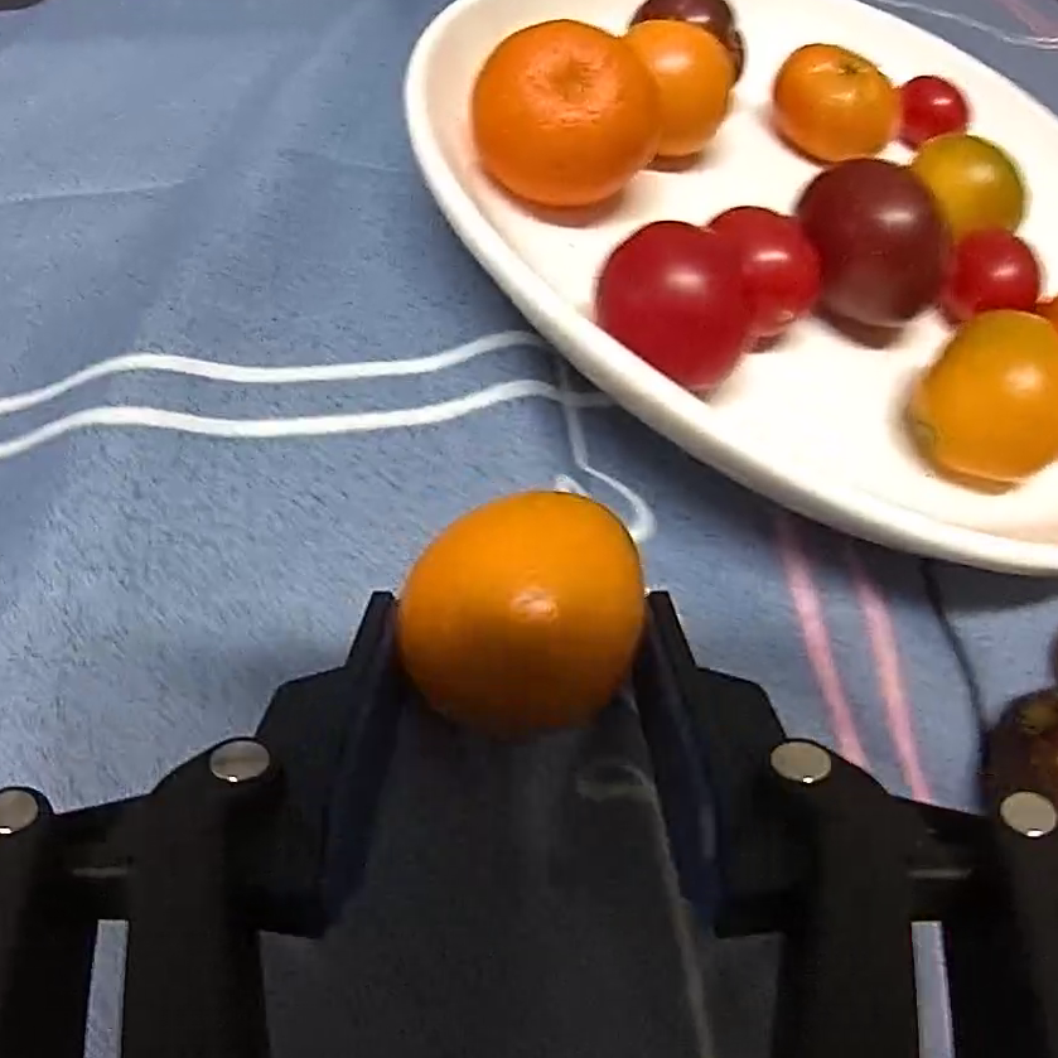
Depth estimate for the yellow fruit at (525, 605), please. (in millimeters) 99 millimeters
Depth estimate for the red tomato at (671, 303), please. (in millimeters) 139 millimeters
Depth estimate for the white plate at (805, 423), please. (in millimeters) 160 millimeters
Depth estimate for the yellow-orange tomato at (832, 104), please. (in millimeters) 208 millimeters
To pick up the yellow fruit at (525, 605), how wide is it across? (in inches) 1.4 inches
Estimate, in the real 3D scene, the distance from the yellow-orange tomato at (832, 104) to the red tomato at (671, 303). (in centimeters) 12.3 centimeters
